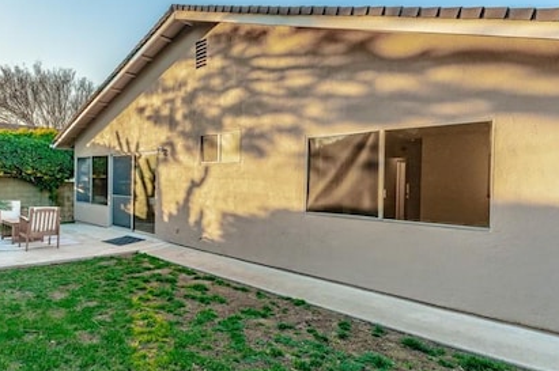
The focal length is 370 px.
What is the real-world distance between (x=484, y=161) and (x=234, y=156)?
492cm

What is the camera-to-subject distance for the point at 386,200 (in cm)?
611

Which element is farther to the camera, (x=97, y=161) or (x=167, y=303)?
(x=97, y=161)

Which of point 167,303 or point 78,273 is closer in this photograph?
point 167,303

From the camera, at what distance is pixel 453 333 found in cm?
447

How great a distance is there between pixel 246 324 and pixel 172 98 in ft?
24.0

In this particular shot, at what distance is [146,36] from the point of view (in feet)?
31.6

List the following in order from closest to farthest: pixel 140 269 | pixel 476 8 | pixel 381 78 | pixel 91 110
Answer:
pixel 476 8 < pixel 381 78 < pixel 140 269 < pixel 91 110

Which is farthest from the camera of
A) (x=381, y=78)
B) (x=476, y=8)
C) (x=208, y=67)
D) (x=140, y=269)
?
(x=208, y=67)

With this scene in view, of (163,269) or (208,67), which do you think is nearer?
(163,269)

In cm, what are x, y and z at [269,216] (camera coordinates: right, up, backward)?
(-21, -64, -761)

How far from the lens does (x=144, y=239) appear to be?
10283 mm

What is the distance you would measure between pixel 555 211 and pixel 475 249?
101cm

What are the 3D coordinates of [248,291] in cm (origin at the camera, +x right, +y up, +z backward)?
(-52, -171, -601)

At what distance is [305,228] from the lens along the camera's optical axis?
22.9 ft

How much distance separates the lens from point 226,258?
8316 millimetres

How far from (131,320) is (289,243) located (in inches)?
135

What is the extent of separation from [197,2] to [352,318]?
7.53 m

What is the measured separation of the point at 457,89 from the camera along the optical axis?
5133 millimetres

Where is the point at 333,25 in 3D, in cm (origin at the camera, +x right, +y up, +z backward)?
(85, 256, -599)

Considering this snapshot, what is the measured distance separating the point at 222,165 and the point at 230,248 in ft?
6.29

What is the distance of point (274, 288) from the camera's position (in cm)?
615

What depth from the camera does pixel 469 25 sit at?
458 centimetres
